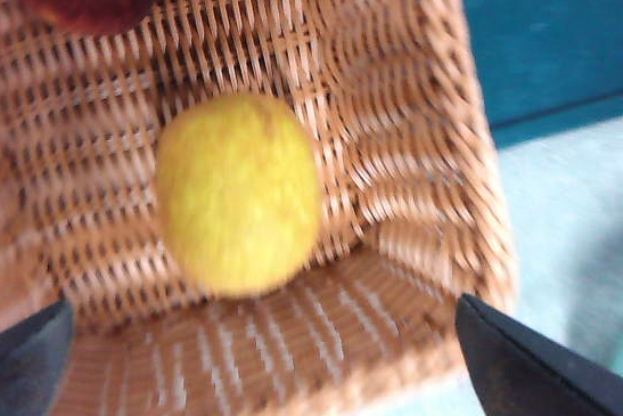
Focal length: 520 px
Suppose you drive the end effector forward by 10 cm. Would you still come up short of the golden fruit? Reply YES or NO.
NO
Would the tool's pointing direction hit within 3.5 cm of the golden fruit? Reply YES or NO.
YES
